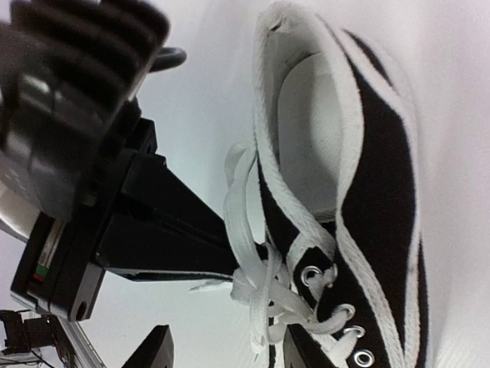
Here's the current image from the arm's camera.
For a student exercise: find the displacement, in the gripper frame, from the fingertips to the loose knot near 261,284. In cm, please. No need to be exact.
Right by 1 cm, then up by 1 cm, then forward by 2 cm
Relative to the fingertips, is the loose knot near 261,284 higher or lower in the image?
Higher
